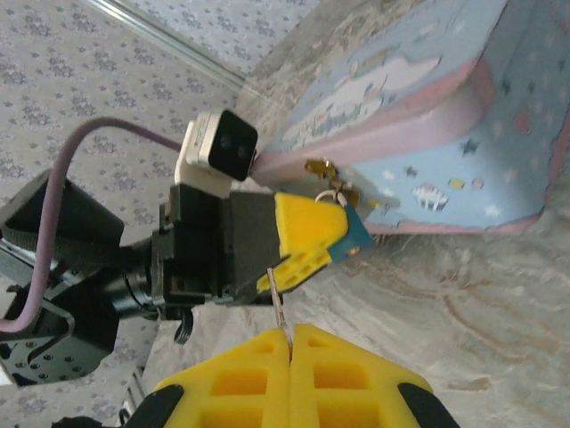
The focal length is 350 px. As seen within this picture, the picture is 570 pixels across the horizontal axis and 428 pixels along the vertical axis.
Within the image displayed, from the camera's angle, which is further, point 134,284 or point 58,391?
point 58,391

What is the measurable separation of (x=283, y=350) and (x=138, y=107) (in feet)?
2.68

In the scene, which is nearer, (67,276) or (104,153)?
(67,276)

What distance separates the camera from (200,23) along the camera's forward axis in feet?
2.47

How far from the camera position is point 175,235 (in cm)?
18.4

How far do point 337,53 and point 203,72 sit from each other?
1.632 ft

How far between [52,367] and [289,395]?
0.24 metres

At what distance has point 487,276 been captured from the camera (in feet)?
0.64

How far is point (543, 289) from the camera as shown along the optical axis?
0.557 ft

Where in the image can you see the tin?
[427,125]

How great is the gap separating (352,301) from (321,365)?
21.5 cm

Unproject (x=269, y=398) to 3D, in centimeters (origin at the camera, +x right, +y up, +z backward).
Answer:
(-0.3, -3.2, -6.0)

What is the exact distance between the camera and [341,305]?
288 millimetres

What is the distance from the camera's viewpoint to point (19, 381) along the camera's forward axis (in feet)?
0.75

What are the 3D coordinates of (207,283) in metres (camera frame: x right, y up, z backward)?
(-0.044, -0.038, -0.192)

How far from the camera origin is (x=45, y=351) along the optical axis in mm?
216

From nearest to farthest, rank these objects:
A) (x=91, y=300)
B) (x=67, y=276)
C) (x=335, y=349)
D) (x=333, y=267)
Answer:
1. (x=335, y=349)
2. (x=67, y=276)
3. (x=91, y=300)
4. (x=333, y=267)

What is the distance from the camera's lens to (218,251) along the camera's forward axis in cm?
19.9

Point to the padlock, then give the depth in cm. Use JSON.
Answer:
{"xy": [351, 197], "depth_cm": 18.7}

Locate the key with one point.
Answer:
(278, 308)
